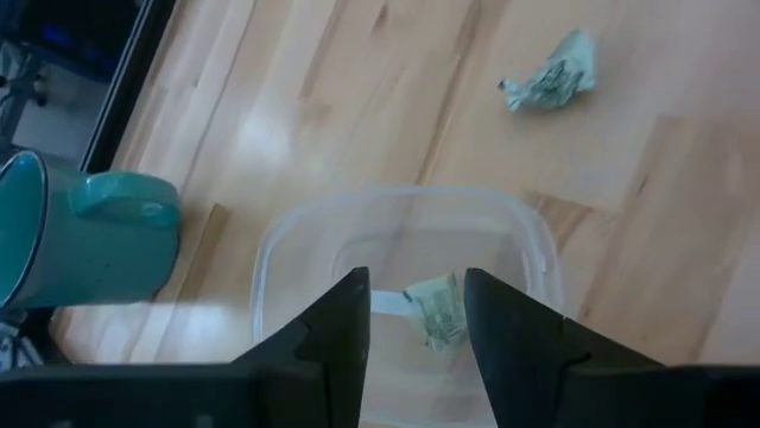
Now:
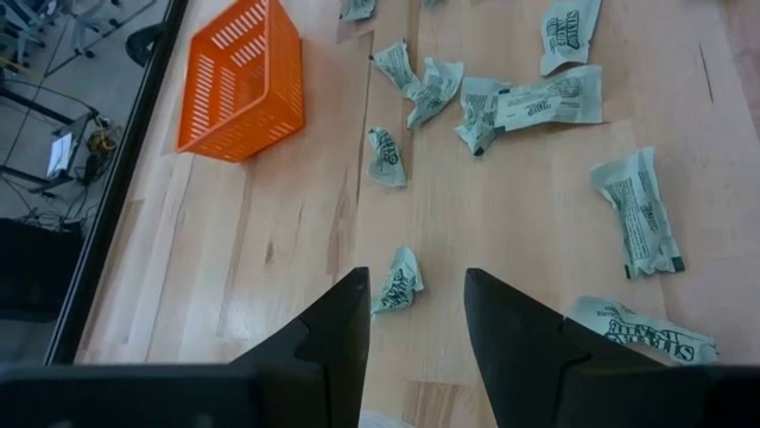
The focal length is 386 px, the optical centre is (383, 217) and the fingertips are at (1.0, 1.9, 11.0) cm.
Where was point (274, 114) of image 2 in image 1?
out of view
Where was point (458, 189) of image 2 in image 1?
out of view
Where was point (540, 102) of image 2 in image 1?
out of view
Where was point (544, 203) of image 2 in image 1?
out of view
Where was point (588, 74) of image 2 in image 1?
out of view
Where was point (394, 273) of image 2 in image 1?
[553, 64]
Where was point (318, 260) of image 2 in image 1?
[445, 37]
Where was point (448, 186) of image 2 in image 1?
out of view
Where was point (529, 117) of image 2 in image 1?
out of view
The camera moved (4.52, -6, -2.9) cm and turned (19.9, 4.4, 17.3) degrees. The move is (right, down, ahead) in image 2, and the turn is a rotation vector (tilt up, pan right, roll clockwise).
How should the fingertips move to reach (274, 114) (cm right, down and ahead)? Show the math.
Match in image 1: out of view, so can't triangulate
Depth ≈ 31.6 cm
Right of the camera = (x − centre x) × depth ÷ focal length = (274 − 383) × 31.6 ÷ 386 = -8.9 cm
Down from the camera = (y − centre y) × depth ÷ focal length = (114 − 217) × 31.6 ÷ 386 = -8.4 cm
Offset = (right, down, depth) − fingertips = (-8.9, -8.4, 31.6) − (1.0, 1.9, 11.0) = (-9.9, -10.3, 20.6) cm
If I closed now, would that point be between the fingertips? no
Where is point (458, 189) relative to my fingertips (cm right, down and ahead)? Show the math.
Match in image 1: out of view, so can't triangulate
Depth ≈ 24.3 cm
Right of the camera = (x − centre x) × depth ÷ focal length = (458 − 383) × 24.3 ÷ 386 = 4.7 cm
Down from the camera = (y − centre y) × depth ÷ focal length = (189 − 217) × 24.3 ÷ 386 = -1.8 cm
Offset = (right, down, depth) − fingertips = (4.7, -1.8, 24.3) − (1.0, 1.9, 11.0) = (3.7, -3.7, 13.3) cm
If I closed now, would that point be between the fingertips? no
